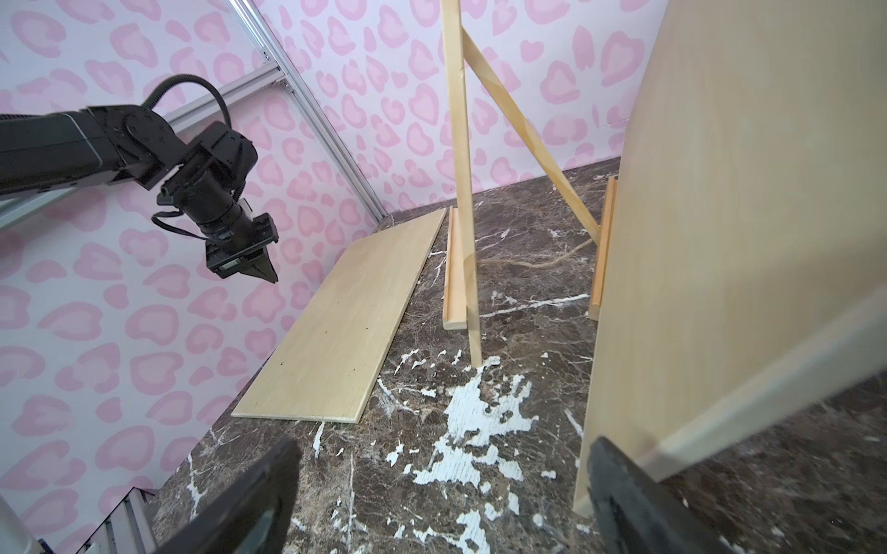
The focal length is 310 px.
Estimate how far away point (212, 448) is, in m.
0.50
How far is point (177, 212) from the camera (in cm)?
39.1
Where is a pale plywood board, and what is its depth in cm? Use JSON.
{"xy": [460, 116], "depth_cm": 22.2}
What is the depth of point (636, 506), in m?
0.07
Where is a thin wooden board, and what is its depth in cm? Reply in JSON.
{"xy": [315, 382], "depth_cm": 47.1}
